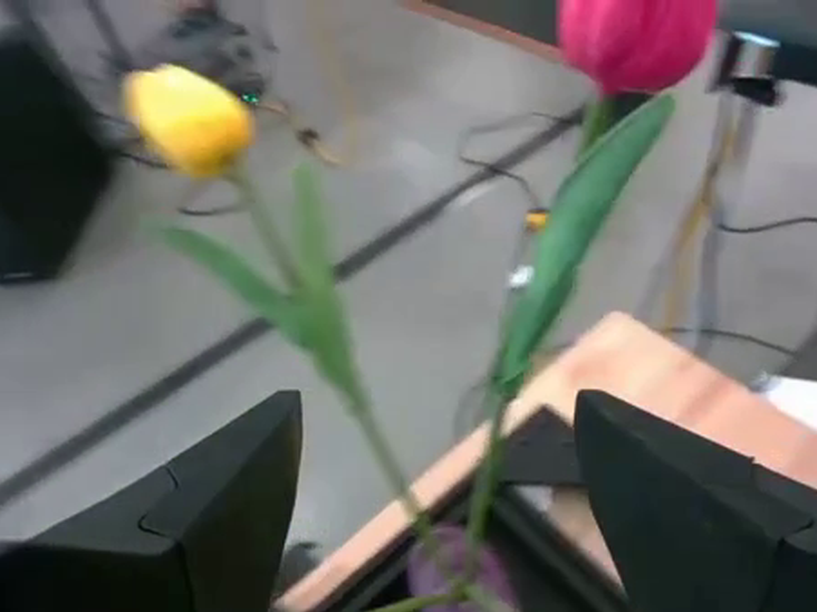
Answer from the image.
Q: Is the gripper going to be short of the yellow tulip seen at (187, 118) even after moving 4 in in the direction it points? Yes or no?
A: yes
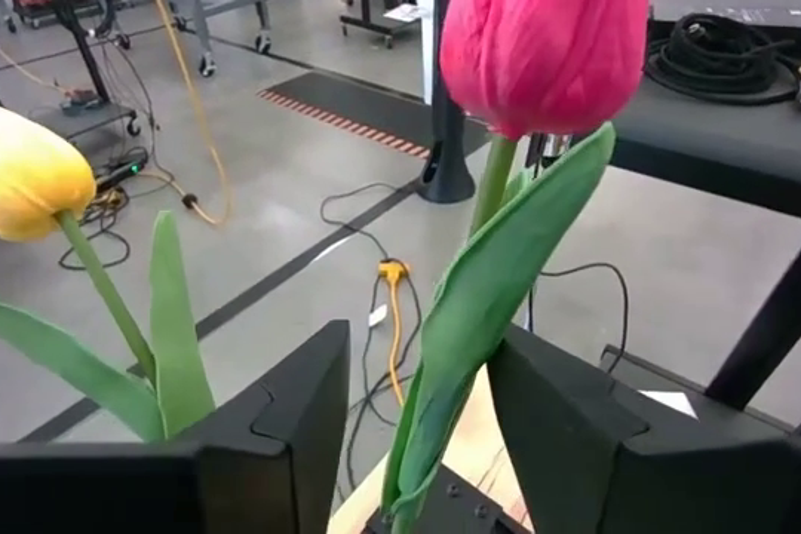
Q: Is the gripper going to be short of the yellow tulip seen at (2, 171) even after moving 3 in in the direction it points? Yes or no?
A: no
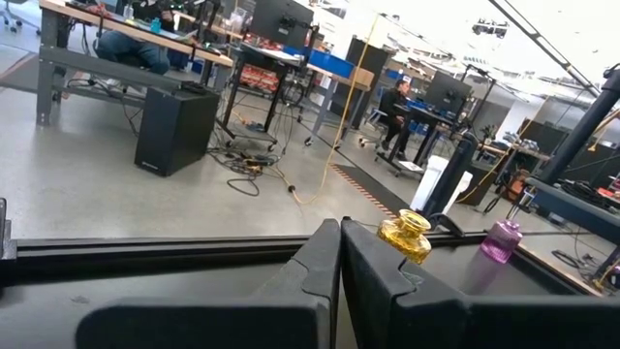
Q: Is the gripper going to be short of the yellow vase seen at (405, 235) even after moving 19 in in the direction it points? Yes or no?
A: no
